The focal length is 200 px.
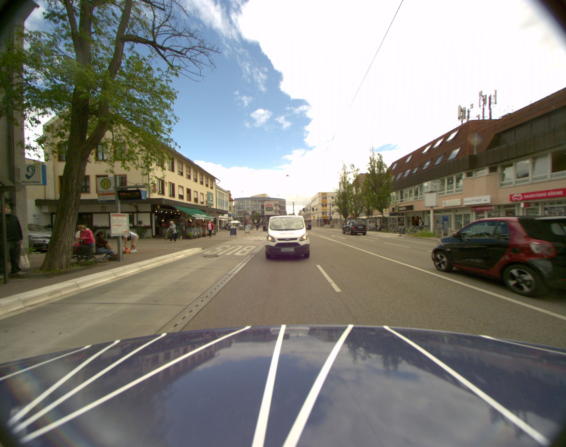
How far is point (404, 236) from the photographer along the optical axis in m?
21.7

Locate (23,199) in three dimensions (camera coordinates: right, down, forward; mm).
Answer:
(-10364, -1034, 7913)

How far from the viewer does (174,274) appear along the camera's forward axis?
6.64m

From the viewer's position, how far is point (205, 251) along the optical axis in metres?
12.2

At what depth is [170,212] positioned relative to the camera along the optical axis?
21.9 m

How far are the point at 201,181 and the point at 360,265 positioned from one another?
1163 inches

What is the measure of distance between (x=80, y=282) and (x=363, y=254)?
10.2 m

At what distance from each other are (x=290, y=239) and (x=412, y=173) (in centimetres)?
3182

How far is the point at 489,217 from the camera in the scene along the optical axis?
20.9m

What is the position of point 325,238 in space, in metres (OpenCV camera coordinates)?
(4.02, 1.24, 19.49)

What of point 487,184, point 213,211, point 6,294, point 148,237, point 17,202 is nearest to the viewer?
point 6,294

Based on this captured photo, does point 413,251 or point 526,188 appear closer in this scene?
point 413,251

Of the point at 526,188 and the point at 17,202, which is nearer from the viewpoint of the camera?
the point at 17,202

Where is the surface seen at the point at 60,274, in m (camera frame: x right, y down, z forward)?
(-7.09, 1.53, 6.30)

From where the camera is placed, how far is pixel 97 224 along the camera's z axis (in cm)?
1883

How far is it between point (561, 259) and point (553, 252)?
254mm

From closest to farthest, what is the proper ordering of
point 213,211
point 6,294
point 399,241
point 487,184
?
1. point 6,294
2. point 399,241
3. point 487,184
4. point 213,211

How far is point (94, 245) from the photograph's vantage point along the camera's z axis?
7.70 meters

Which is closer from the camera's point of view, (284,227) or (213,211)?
(284,227)

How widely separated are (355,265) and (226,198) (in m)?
49.8

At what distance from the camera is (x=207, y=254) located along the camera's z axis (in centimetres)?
1071

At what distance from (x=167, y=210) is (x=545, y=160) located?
34701mm

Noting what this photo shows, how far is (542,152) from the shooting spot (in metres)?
16.4
